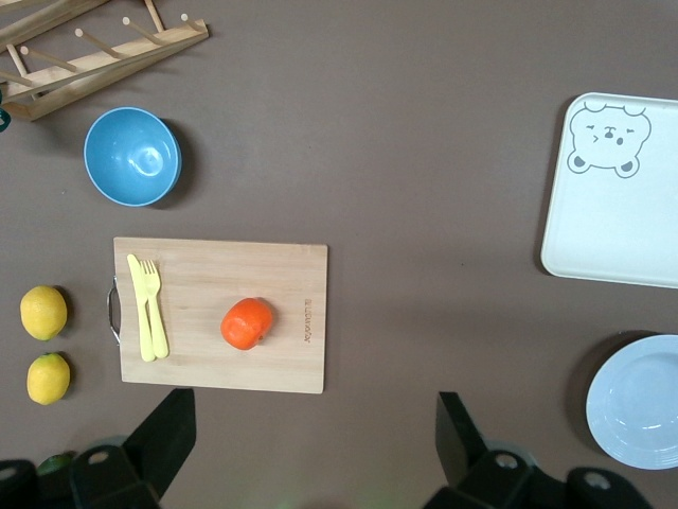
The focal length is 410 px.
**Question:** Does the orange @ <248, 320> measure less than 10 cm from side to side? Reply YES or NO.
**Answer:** YES

